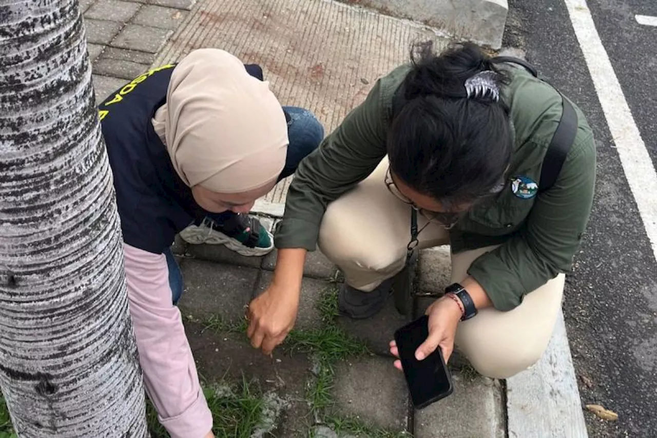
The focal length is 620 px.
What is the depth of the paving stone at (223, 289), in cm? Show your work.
Edge pixels: (184, 289), (253, 289)
True size ≈ 25.9 cm
Apparent size = 253 - 184 = 69 px
Depth = focal length * true size / apparent size = 620 * 25.9 / 69 = 232.7 cm
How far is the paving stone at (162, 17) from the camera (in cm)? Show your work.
Edge pixels: (137, 13), (181, 21)
True size ≈ 26.8 cm
Apparent size = sqrt((181 - 137)^2 + (21 - 13)^2) = 45 px
Depth = focal length * true size / apparent size = 620 * 26.8 / 45 = 369.2 cm
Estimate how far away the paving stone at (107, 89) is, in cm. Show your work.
Edge pixels: (93, 81), (129, 81)
True size ≈ 18.6 cm
Apparent size = 129 - 93 = 36 px
Depth = focal length * true size / apparent size = 620 * 18.6 / 36 = 320.3 cm
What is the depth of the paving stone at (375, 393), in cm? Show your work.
Edge pixels: (333, 394), (407, 394)
True size ≈ 24.7 cm
Apparent size = 407 - 333 = 74 px
Depth = focal length * true size / apparent size = 620 * 24.7 / 74 = 206.9 cm
